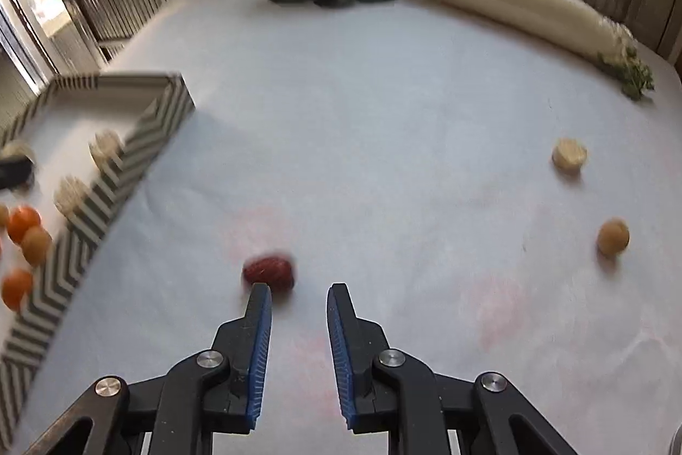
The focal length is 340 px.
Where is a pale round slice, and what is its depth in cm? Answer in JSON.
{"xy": [569, 154], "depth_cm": 17.8}
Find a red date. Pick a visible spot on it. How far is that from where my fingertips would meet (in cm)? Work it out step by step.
Where the fingertips would meet: at (295, 302), depth ≈ 12.9 cm
Red date: at (273, 269), depth ≈ 16.9 cm
Ahead = object depth − fingertip depth = 16.9 − 12.9 = 4.0 cm
Right of the fingertips ≈ -1.1 cm
Down from the fingertips ≈ -0.6 cm
Straight-line distance = √(ahead² + right² + down²) = √(4.0² + (-1.1)² + (-0.6)²) = 4.2 cm
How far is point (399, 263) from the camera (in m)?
0.175
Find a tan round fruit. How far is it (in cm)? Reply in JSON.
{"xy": [38, 240], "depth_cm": 19.5}
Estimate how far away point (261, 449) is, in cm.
13.3
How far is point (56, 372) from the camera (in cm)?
16.2
